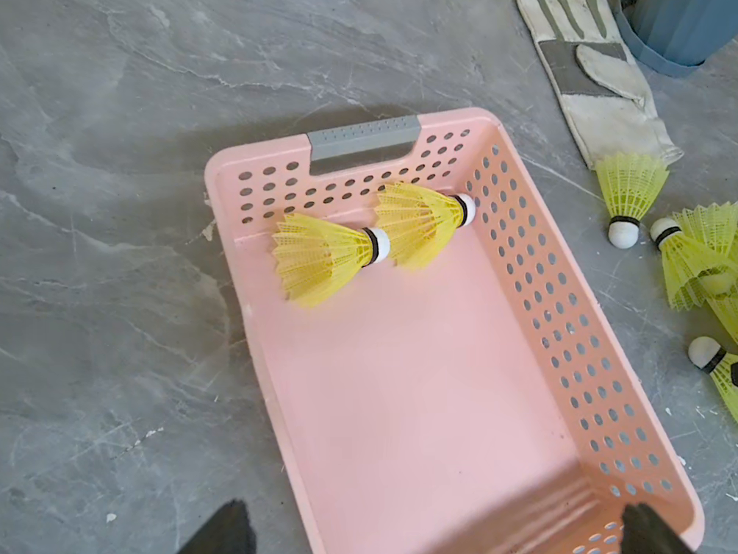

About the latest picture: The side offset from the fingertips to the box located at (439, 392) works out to 9 mm right.
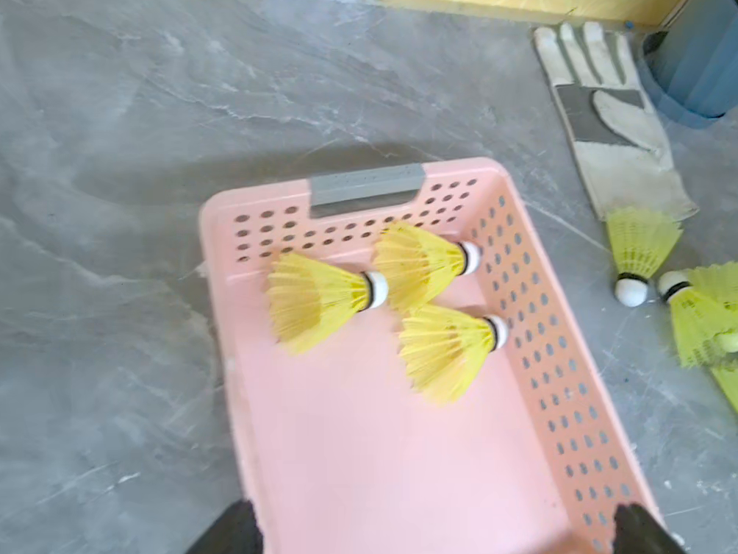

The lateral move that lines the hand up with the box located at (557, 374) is 91 mm right.
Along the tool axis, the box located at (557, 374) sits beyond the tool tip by 206 mm.
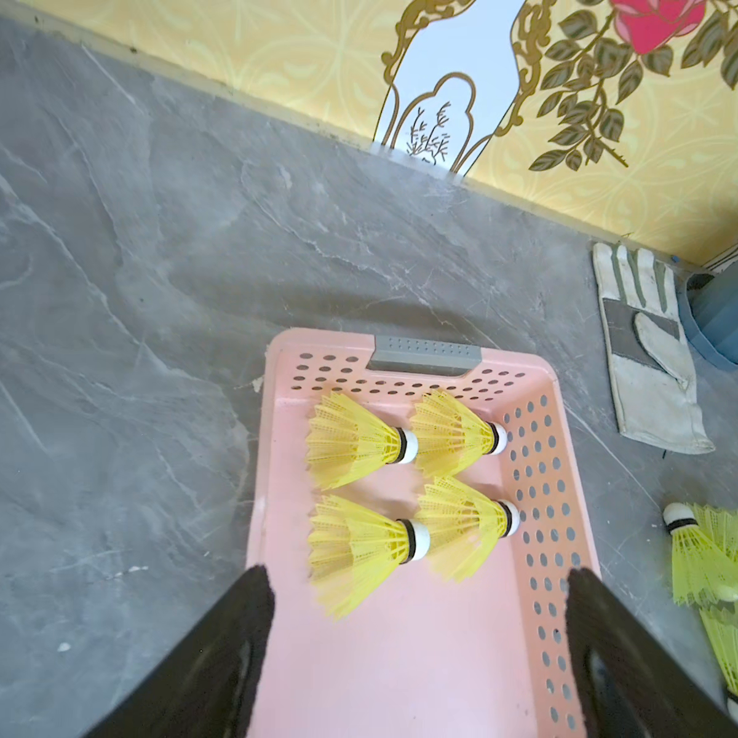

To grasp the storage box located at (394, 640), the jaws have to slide left.
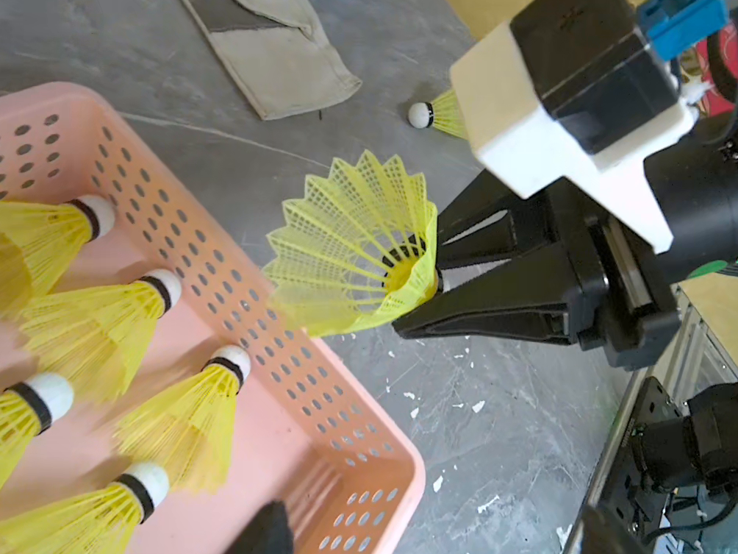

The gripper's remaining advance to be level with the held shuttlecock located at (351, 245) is 109 mm.
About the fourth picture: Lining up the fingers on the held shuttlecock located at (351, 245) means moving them 29 mm left and 4 mm up.
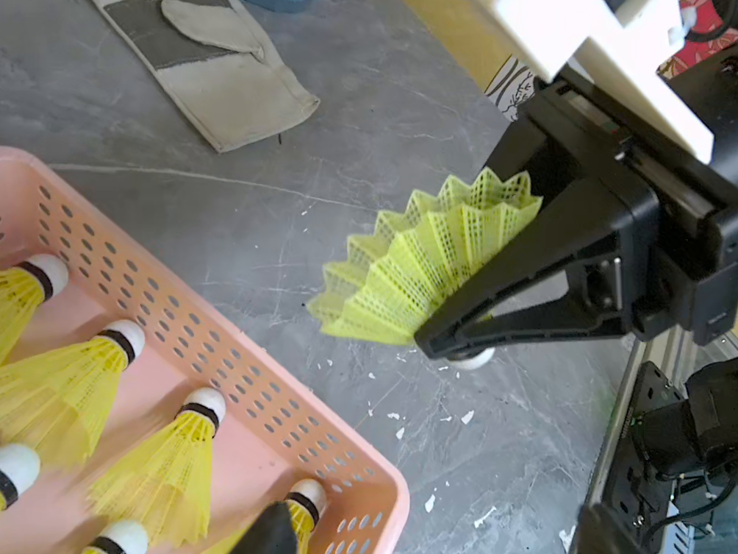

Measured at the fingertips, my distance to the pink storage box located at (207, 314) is 219 mm.
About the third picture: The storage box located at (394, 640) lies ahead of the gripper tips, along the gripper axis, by 105 mm.
